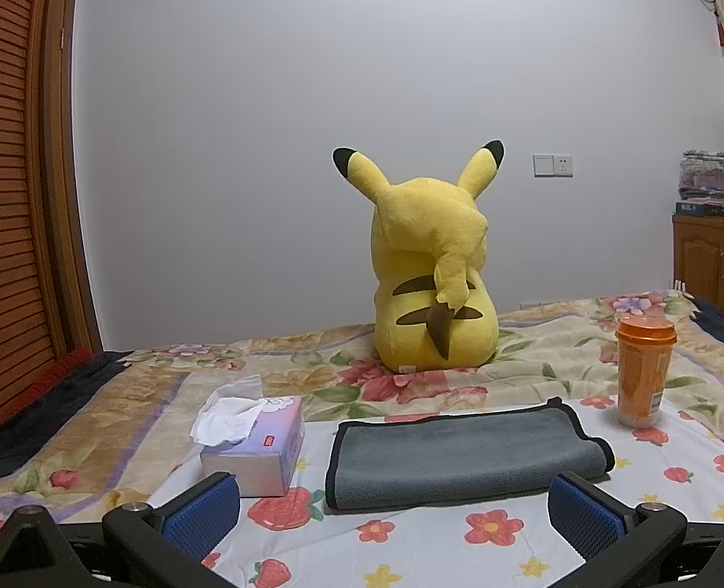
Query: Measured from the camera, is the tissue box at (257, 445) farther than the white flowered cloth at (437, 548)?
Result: Yep
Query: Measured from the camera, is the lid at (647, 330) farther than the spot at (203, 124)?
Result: Nope
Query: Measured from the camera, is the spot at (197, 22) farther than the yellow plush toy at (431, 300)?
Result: Yep
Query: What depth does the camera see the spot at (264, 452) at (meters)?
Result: About 0.463 m
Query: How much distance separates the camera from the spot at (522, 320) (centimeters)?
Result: About 107.7 cm
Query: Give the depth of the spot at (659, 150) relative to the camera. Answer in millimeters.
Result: About 1745 mm
